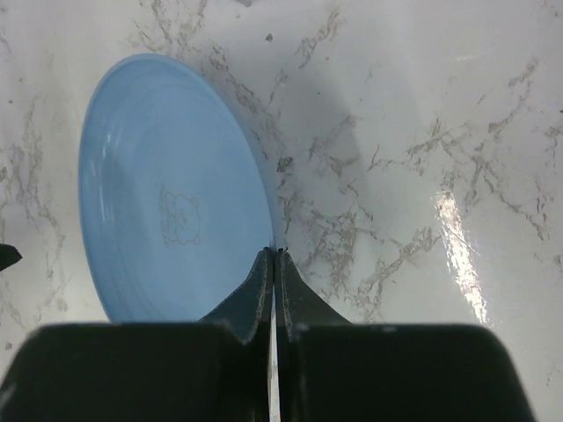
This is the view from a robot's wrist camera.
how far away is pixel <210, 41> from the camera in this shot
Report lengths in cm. 23.6cm
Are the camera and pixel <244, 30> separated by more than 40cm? Nope
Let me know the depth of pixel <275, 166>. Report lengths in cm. 22.9cm
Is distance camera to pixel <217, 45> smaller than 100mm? Nope
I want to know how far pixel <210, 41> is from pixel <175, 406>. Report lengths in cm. 24.9cm
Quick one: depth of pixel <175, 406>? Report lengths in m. 0.030m
